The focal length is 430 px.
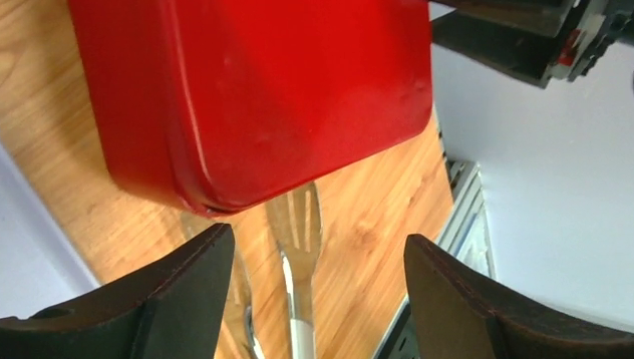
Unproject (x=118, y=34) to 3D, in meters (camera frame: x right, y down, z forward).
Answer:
(-0.071, -0.052, 0.155)

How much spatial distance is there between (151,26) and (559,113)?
1.487 ft

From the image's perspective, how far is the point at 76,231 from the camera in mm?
187

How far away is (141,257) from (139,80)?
97 mm

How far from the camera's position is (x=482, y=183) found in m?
0.594

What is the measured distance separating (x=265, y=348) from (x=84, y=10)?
22.7 cm

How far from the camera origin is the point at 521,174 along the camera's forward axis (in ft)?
1.800

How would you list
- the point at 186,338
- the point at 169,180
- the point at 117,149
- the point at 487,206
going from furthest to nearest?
the point at 487,206 > the point at 117,149 > the point at 169,180 > the point at 186,338

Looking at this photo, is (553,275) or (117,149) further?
(553,275)

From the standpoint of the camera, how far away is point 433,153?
18.18 inches

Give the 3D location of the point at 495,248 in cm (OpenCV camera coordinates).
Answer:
(27.8, 10.7, 67.0)

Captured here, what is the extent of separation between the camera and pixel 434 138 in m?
0.457

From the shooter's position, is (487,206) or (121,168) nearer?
(121,168)

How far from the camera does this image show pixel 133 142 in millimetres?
170

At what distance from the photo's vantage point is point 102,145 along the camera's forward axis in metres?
0.189

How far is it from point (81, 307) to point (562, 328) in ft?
0.271

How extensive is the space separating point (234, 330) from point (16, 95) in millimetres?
173

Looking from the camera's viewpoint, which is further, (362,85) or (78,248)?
(362,85)

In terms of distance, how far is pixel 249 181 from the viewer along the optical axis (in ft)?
0.558

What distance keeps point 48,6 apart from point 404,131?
184 mm

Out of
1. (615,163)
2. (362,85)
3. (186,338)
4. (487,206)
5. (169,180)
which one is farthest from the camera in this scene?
(487,206)

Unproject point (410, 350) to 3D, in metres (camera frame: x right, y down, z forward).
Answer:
(0.101, 0.184, 0.460)

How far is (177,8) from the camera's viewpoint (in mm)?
139
